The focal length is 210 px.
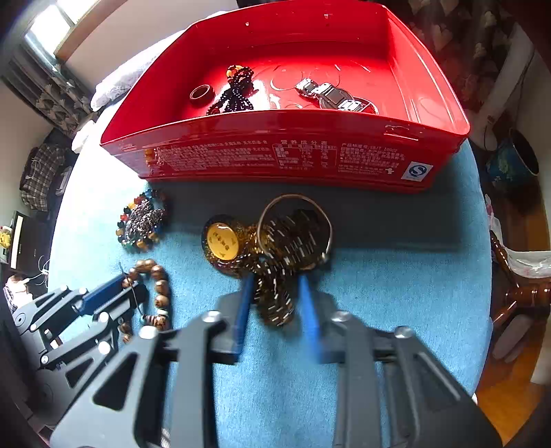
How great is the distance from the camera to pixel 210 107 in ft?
0.542

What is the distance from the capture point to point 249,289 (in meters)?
0.104

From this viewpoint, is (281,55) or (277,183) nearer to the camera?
(277,183)

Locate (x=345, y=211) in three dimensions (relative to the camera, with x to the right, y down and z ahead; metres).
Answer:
(0.045, -0.009, 0.131)

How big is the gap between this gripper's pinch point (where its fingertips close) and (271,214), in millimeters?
45

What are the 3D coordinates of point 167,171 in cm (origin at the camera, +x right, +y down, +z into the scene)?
(-8.5, -4.2, 14.6)

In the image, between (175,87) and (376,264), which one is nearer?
(376,264)

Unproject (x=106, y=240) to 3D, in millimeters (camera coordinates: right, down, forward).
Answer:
(-179, 15, 169)

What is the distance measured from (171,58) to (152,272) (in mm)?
230

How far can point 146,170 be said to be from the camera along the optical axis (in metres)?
0.146

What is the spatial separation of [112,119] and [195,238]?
129 mm

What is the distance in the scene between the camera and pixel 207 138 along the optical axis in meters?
0.104

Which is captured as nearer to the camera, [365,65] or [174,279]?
[174,279]

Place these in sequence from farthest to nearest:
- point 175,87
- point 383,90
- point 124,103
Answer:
point 175,87
point 383,90
point 124,103

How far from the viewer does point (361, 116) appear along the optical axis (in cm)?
7.4

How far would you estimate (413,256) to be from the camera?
11.4 centimetres

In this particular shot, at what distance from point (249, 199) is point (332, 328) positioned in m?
0.102

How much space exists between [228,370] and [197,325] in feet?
0.243

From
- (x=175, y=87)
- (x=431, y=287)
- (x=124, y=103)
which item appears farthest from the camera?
(x=175, y=87)

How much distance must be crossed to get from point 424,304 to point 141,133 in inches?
8.04

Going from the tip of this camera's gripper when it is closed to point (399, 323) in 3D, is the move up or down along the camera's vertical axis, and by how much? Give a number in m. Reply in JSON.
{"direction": "down", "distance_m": 0.023}

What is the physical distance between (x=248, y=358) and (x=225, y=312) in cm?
5.8

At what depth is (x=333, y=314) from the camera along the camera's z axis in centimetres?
8.0

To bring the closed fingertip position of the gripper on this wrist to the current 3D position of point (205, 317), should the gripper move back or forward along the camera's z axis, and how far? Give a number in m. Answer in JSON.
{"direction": "back", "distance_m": 0.055}

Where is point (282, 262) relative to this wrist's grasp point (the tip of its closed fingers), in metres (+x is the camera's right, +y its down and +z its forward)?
(0.002, -0.015, -0.007)

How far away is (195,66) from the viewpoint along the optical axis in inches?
7.98

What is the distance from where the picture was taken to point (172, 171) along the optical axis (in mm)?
145
